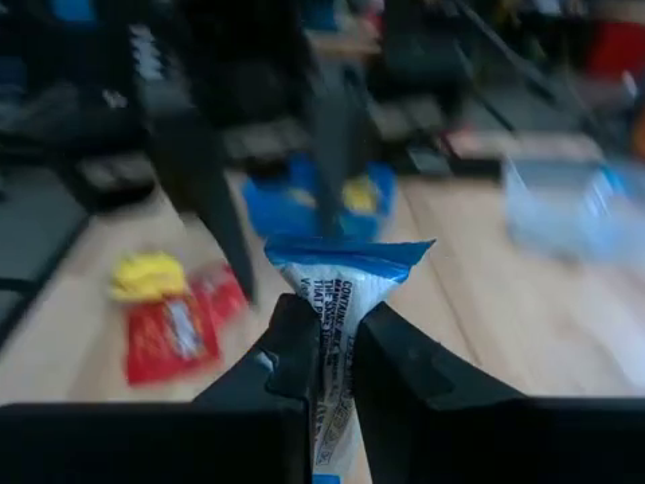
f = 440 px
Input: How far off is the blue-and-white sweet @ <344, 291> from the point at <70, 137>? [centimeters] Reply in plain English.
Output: Roughly 15 centimetres in a straight line.
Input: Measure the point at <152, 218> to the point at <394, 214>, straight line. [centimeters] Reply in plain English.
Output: Just about 29 centimetres.
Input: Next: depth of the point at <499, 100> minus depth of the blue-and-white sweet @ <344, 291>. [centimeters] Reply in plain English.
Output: About 401 centimetres further away.
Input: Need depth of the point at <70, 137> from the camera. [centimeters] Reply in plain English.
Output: Looks like 18 centimetres.
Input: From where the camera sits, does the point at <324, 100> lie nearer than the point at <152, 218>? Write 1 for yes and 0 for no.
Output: 1
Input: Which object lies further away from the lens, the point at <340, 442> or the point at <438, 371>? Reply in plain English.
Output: It would be the point at <340, 442>.
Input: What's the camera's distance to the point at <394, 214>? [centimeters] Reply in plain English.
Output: 55 centimetres or so.
